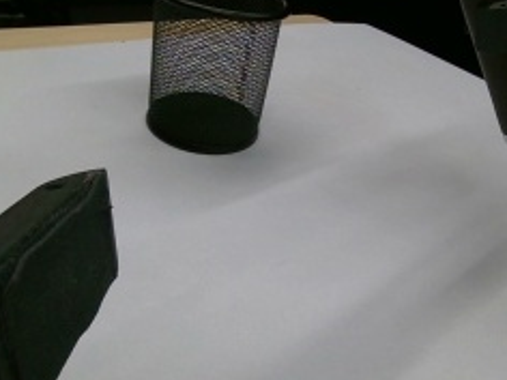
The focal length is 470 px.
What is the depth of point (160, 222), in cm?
25.8
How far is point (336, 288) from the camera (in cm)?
24.7
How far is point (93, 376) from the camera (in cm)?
18.0
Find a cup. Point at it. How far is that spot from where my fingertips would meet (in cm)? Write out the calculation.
Where the fingertips would meet: at (333, 199), depth ≈ 11.2 cm
Cup: at (213, 63), depth ≈ 28.4 cm
Forward = object depth − fingertip depth = 28.4 − 11.2 = 17.2 cm
Right of the fingertips ≈ -5.8 cm
Down from the fingertips ≈ -8.0 cm
Total distance = √(forward² + right² + down²) = √(17.2² + (-5.8)² + (-8.0)²) = 19.8 cm
